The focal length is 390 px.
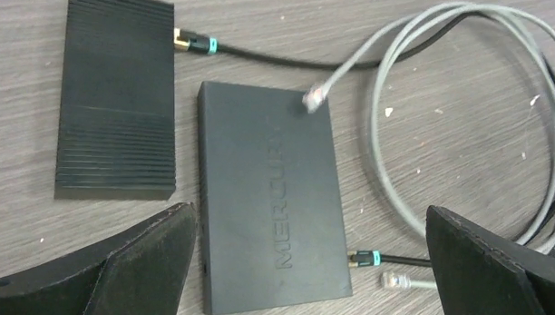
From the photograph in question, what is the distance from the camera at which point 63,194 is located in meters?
0.243

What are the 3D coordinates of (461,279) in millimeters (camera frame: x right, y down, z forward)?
(53, 35, 108)

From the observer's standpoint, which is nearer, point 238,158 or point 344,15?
point 238,158

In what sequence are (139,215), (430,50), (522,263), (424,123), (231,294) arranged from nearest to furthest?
1. (522,263)
2. (231,294)
3. (139,215)
4. (424,123)
5. (430,50)

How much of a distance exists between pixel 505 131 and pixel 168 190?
368 millimetres

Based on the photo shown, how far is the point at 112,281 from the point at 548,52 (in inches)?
23.67

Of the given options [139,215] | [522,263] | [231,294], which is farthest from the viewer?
[139,215]

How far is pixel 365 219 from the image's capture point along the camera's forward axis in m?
0.322

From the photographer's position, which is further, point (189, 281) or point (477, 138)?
point (477, 138)

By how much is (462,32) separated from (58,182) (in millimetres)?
433

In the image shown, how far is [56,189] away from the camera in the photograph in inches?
9.22

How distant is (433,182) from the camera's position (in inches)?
14.14

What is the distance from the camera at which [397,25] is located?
0.407 m

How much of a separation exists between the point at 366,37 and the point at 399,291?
9.52 inches

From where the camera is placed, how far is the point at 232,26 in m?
0.335

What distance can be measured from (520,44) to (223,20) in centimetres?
38.5

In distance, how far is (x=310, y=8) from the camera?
371 mm

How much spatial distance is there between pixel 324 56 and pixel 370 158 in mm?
103

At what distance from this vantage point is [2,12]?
27.7 centimetres

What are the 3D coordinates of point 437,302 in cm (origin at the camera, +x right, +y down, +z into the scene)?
(13.8, 12.5, 32.1)

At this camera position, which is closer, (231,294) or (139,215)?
(231,294)

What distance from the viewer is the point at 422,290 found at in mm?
320

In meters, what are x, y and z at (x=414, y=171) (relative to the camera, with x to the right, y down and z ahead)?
(0.129, 0.013, 0.356)
